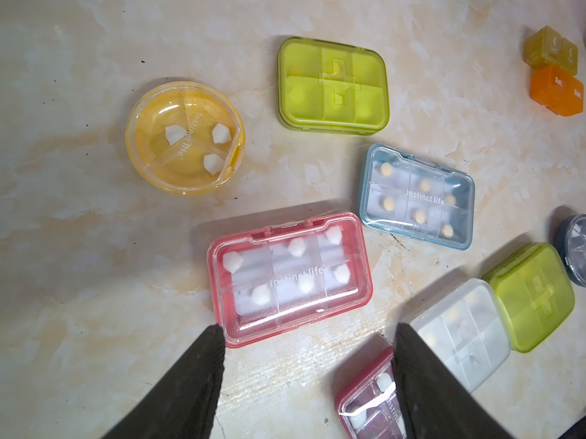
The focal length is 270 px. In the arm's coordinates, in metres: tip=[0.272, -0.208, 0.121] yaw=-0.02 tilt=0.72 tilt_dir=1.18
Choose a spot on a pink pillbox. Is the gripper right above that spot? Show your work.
Pink pillbox: pixel (289, 278)
Going straight down, the gripper lands at: (263, 300)
Gap right in the picture ≈ 0.017 m
Gap up in the picture ≈ 0.013 m
Picture right, in the arm's axes = (cos(yaw), sin(yaw)) = (cos(-0.02), sin(-0.02)) = (1.000, -0.020)
Picture up, in the arm's axes = (-sin(yaw), cos(yaw)) = (0.020, 1.000)
Move = gap right × picture right + gap up × picture up = 0.017 × (1.000, -0.020) + 0.013 × (0.020, 1.000) = (0.017, 0.013) m
Goal = tip + move = (0.272, -0.208) + (0.017, 0.013) = (0.289, -0.195) m
Distance to move = √(0.017² + 0.013²) = 0.021 m
Lined up (within 0.02 m)? 0.021 ≥ 0.02, so no
